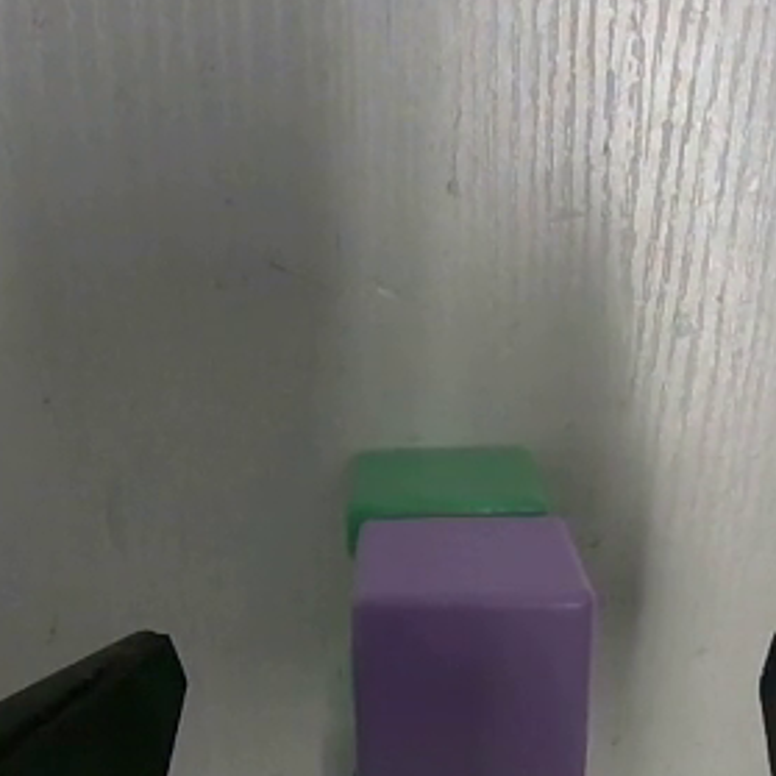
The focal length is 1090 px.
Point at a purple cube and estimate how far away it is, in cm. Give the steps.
Pixel: (474, 607)
Endpoints: (354, 659), (591, 659)
Size in the image = 591 − 354 = 237 px
Real size ≈ 2.9 cm
Distance from the camera = focal length × real size / size in the image = 1090 × 2.9 / 237 = 13.3 cm
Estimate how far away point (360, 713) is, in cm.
13.6
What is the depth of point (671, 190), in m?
0.175
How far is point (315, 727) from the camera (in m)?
0.203
